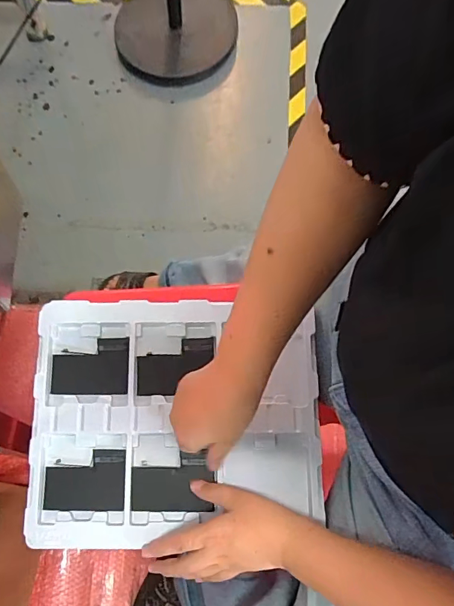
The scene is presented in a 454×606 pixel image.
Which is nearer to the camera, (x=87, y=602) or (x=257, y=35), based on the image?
(x=87, y=602)

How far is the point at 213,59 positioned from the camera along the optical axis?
1.387 m

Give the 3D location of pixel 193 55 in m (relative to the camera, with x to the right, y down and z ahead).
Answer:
(-0.109, -0.609, 1.375)

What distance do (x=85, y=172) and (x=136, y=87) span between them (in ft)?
0.898

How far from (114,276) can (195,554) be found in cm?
79.4

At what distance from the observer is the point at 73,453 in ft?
1.413

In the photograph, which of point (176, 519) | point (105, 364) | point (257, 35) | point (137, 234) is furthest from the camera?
point (257, 35)

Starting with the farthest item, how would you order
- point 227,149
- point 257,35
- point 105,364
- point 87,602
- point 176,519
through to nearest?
point 257,35 > point 227,149 > point 87,602 > point 105,364 > point 176,519

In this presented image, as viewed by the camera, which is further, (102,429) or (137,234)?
(137,234)

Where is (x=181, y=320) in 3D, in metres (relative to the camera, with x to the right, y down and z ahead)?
(-0.057, 0.029, 0.507)

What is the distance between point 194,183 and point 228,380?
0.956 metres

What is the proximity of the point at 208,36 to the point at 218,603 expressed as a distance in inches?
55.33

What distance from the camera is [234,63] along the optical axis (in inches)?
55.08

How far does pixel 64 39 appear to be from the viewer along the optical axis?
1.435 meters

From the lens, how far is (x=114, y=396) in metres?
0.462

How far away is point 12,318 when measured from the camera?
1002 mm

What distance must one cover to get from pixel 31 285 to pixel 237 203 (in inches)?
22.12

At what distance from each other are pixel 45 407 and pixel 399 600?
0.383m

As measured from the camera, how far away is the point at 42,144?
4.231 ft

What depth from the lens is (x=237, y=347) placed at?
351mm

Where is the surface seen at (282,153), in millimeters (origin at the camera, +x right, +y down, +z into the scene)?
(129, -347, 1290)

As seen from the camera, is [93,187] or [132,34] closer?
[93,187]

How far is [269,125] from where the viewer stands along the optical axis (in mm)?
1322
